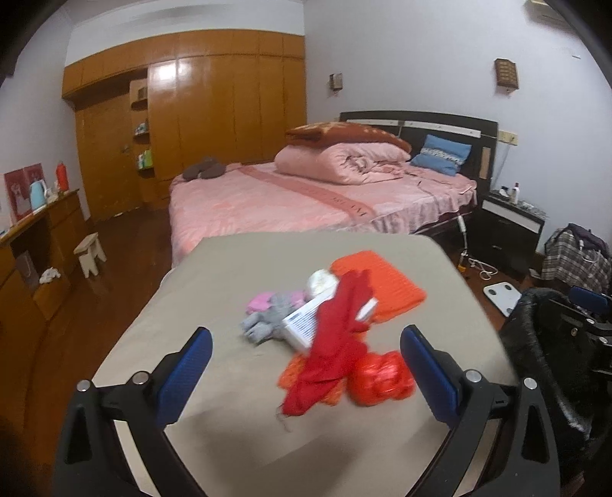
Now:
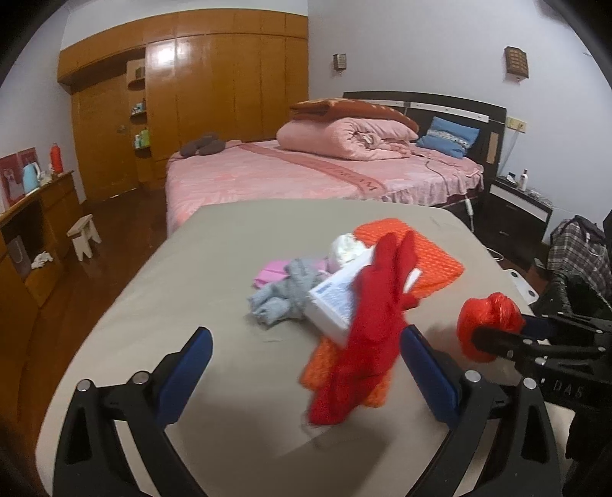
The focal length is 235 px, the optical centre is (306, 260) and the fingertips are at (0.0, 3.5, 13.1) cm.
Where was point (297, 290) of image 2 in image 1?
[277, 317]
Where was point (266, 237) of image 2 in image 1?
[258, 270]
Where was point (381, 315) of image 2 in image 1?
[334, 337]
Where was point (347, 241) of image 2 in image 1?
[321, 276]
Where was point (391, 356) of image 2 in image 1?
[340, 367]
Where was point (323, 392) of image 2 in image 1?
[292, 391]
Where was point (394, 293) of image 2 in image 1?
[346, 320]
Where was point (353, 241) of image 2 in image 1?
[326, 275]
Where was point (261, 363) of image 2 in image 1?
[250, 370]
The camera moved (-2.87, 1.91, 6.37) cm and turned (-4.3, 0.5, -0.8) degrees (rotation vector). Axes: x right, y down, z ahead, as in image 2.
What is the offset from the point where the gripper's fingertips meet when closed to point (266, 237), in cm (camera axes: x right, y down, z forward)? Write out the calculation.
In image 1: (258, 270)
Lens distortion: small
Without the rotation = (258, 270) rotated by (4.3, -0.5, 0.8) degrees = (256, 252)
Parallax in y = 252 - 237 = 15 px
Pixels from centre = 252 - 260 = -8 px
Depth = (focal length * move down - pixels from centre * move ahead) / parallax = (235 * 1.91 - (-8) * 6.37) / 15 = (448.85 - (-50.96)) / 15 = 499.81 / 15 = 33.3 cm
Right of the camera = (x - centre x) * depth / focal length = (266 - 306) * 33.3 / 235 = -5.7 cm
Down from the camera = (y - centre y) * depth / focal length = (237 - 260) * 33.3 / 235 = -3.3 cm
From the fingertips = (right, down, depth) - fingertips = (-5.7, -3.3, 33.3) - (0.0, 3.5, 13.1) = (-5.7, -6.8, 20.2) cm
Would the fingertips close on that exact spot? no
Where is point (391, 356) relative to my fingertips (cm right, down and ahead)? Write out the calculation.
In image 1: (340, 367)
Lens distortion: too large to triangulate
Estimated depth: about 14.2 cm
Right of the camera: about 5.8 cm
Down from the camera: about 6.5 cm
From the fingertips = (right, down, depth) - fingertips = (5.8, 6.5, 14.2) - (0.0, 3.5, 13.1) = (5.8, 3.0, 1.1) cm
Would the fingertips close on that exact spot? no
